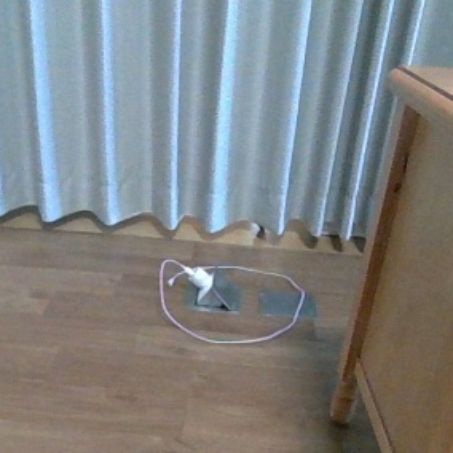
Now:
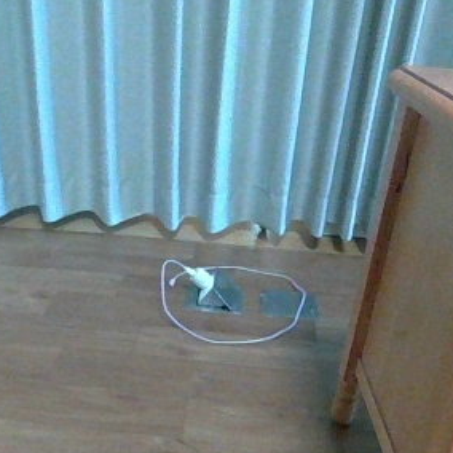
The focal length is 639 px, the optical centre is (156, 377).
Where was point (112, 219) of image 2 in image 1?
[111, 218]
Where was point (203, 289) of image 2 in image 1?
[202, 289]
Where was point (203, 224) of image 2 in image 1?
[202, 223]
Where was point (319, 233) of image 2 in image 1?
[318, 233]
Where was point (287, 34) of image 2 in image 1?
[286, 33]
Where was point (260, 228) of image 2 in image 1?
[259, 228]
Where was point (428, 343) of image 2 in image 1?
[426, 343]
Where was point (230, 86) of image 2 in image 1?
[229, 86]
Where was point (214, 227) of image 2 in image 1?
[213, 226]
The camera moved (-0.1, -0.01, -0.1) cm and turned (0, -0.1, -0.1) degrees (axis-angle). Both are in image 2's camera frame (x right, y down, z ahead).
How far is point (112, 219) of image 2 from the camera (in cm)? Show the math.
Same point in image 1: (111, 218)
Lens distortion: small
With the camera's turn undone = (111, 218) rotated by (0, 0.1, 0.1) degrees = (112, 218)
Parallax in y = 218 - 219 = -1 px, too small to triangulate
Depth by eye: about 157.0 cm
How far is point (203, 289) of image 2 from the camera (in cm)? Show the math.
Same point in image 1: (202, 289)
Lens distortion: small
With the camera's turn undone = (202, 289) rotated by (0, 0.1, 0.1) degrees = (203, 289)
Parallax in x = 203 - 203 = 0 px, too small to triangulate
Depth by eye: about 133.7 cm
